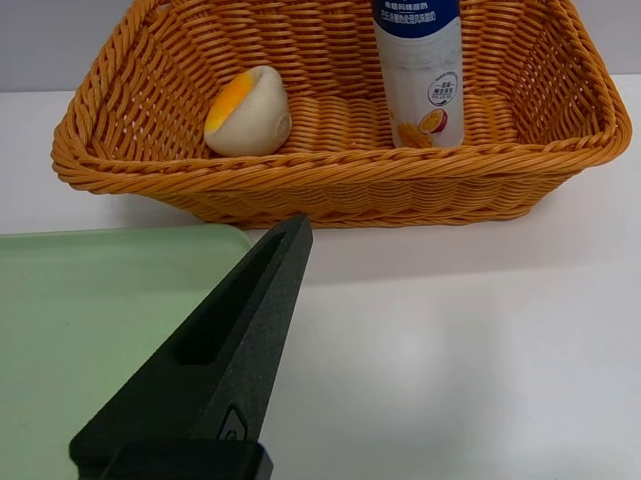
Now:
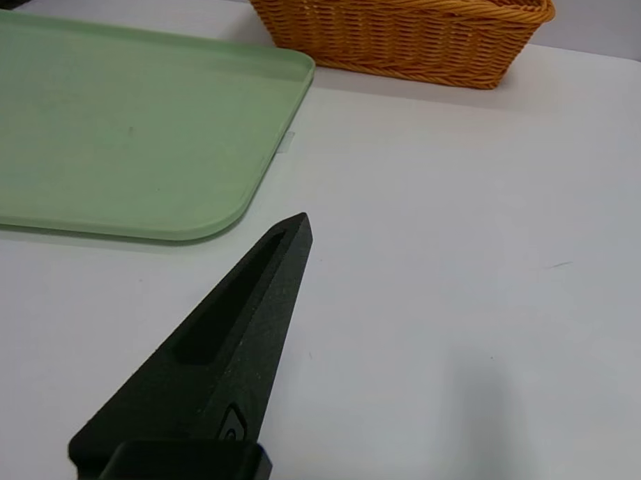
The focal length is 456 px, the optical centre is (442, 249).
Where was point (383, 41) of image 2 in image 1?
[355, 203]
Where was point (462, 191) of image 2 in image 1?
out of view
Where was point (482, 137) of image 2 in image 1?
[529, 346]
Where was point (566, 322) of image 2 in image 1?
out of view
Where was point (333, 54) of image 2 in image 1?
[286, 220]
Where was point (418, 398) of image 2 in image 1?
out of view
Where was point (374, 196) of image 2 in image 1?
out of view
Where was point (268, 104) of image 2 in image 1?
hidden
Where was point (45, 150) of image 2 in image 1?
out of view
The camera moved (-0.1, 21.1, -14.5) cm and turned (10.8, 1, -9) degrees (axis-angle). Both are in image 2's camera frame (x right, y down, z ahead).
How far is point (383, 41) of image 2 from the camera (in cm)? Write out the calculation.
Same point in image 1: (355, 203)
Lens distortion: small
With the camera's turn undone = (355, 203) rotated by (-10.8, -1, 9) degrees = (349, 275)
Disparity in y = 275 − 41 = 234 px
Pixels from centre = 275 − 249 = 26 px
Depth = (focal length × move down − pixels from centre × move ahead) / disparity = (456 × 21.1 − 26 × (-14.5)) / 234 = (9621.6 − (-377)) / 234 = 9998.6 / 234 = 42.7 cm
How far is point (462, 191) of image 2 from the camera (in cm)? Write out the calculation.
Same point in image 1: out of view, so can't triangulate
Depth ≈ 33.4 cm
